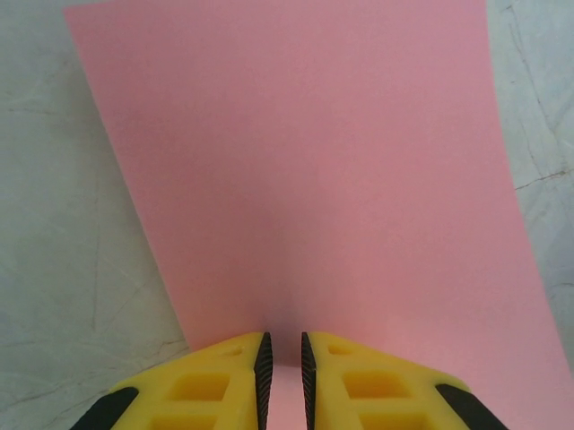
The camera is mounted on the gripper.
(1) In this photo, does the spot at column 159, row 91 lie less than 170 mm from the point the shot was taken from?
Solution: Yes
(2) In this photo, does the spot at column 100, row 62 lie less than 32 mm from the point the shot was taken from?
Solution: No
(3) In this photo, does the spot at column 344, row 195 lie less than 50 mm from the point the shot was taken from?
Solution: No
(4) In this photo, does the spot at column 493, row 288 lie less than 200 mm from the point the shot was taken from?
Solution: Yes
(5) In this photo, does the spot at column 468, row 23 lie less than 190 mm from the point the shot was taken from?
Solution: Yes
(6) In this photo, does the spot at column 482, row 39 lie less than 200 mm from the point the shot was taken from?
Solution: Yes
